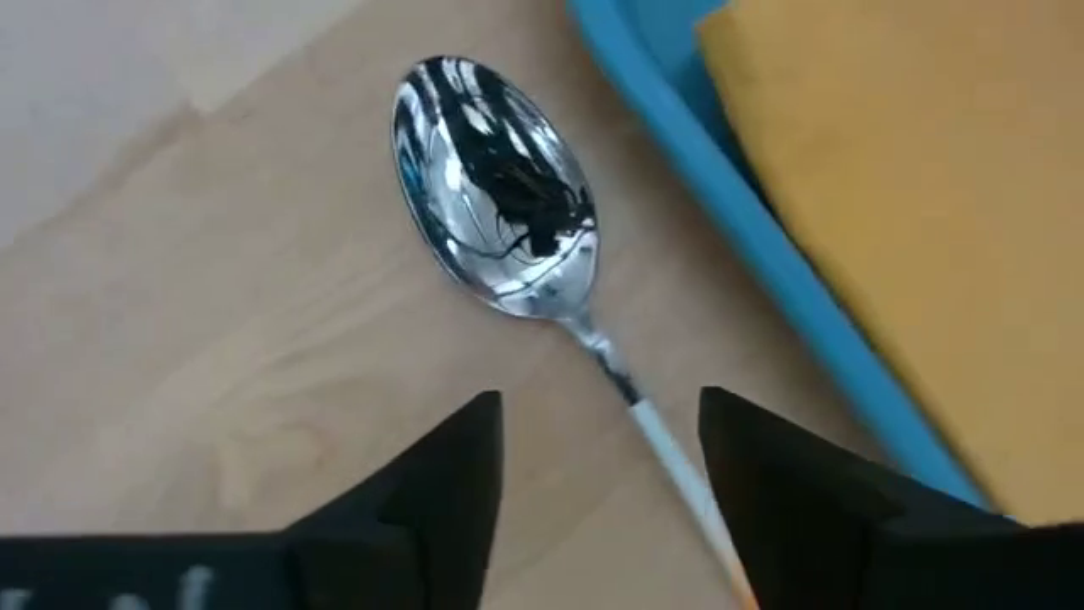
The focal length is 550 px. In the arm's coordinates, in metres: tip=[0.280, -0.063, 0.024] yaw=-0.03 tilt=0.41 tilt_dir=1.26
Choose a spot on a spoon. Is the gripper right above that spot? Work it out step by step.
Spoon: pixel (497, 216)
Spot straight below the gripper: (566, 388)
Error right in the image ~ -0.019 m
Error up in the image ~ 0.044 m
Image right, in the arm's axes = (cos(yaw), sin(yaw)) = (cos(-0.03), sin(-0.03)) = (1.000, -0.030)
Image up, in the arm's axes = (-sin(yaw), cos(yaw)) = (0.030, 1.000)
Move = error right * image right + error up * image up = -0.019 * (1.000, -0.030) + 0.044 * (0.030, 1.000) = (-0.018, 0.045) m
Target = tip + move = (0.280, -0.063) + (-0.018, 0.045) = (0.262, -0.018) m
Length of the move = sqrt((-0.018)**2 + 0.045**2) = 0.048 m
Lined up (within 0.02 m)? 0.048 >= 0.02, so no
